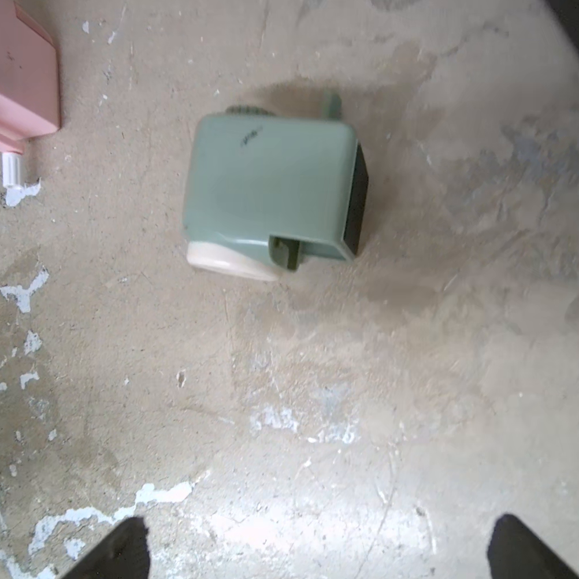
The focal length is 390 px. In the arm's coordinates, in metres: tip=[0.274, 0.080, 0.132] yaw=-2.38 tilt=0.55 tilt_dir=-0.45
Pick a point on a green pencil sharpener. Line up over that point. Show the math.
Green pencil sharpener: pixel (273, 194)
Going straight down, the gripper lands at: (365, 428)
Offset right in the picture ≈ -0.033 m
Offset up in the picture ≈ 0.103 m
Picture right, in the arm's axes = (cos(yaw), sin(yaw)) = (cos(-2.38), sin(-2.38)) = (-0.724, -0.690)
Picture up, in the arm's axes = (-sin(yaw), cos(yaw)) = (0.690, -0.724)
Move = offset right · picture right + offset up · picture up = -0.033 · (-0.724, -0.690) + 0.103 · (0.690, -0.724) = (0.095, -0.052) m
New position = tip + move = (0.274, 0.080) + (0.095, -0.052) = (0.369, 0.028) m
Distance to move = √(0.095² + (-0.052)²) = 0.108 m
Lined up before the move (within 0.02 m)? 0.108 ≥ 0.02, so no
